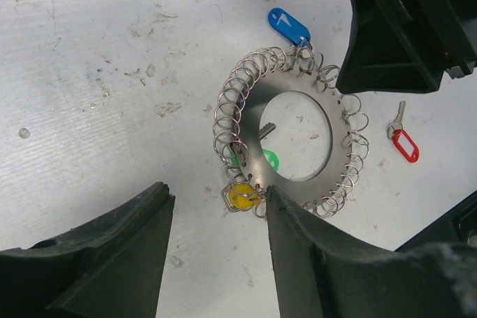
In image terms, is the red tag at pixel (403, 142) left of the end effector? Answer: No
How far to the side of the end effector does the blue tag at pixel (283, 22) lie? In millimeters, please. Answer: right by 57
How far ahead of the fingertips is the blue tag at pixel (283, 22), measured along the gripper's pointing direction? In millimeters, please. Number only. Answer: 199
How far forward must the end effector still travel before its fingertips draw even with the red tag at pixel (403, 142)? In millimeters, please. Number only. Answer: 152
How far must you still advance to be level with the yellow tag at pixel (242, 189)? In millimeters, please. Number only. Answer: 60
Looking at the image, does the yellow tag at pixel (242, 189) sit to the right of the end effector? Answer: Yes
